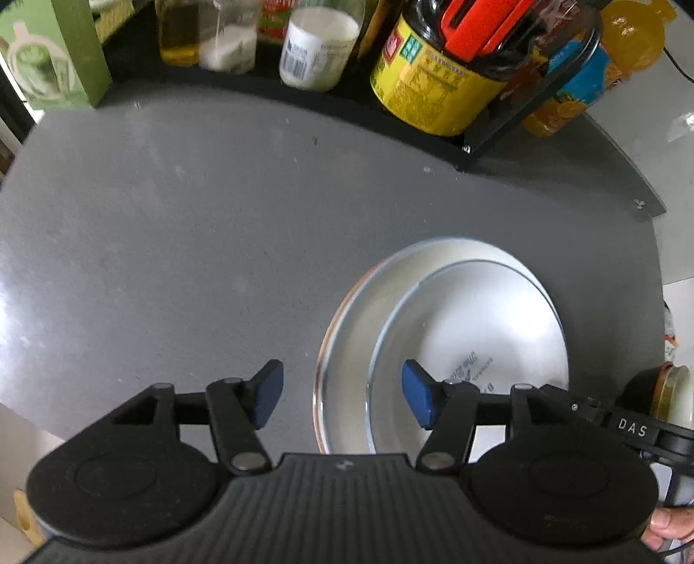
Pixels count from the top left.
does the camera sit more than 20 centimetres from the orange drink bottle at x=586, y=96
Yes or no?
Yes
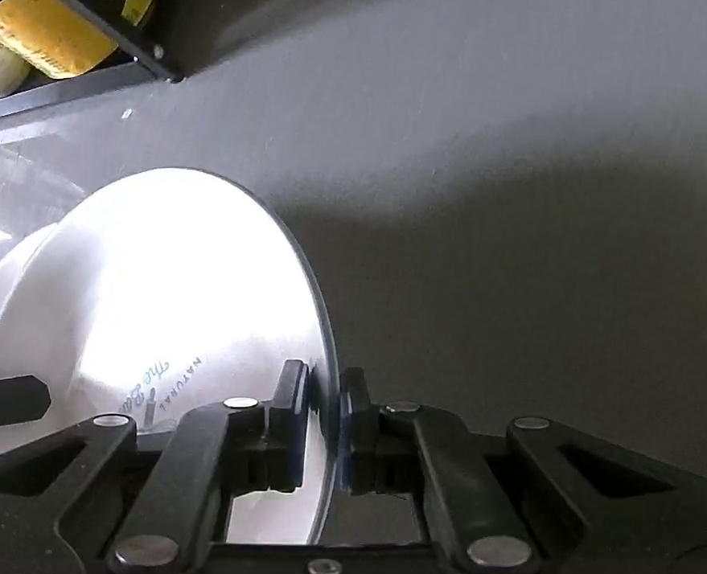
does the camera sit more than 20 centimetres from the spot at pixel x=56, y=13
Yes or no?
Yes
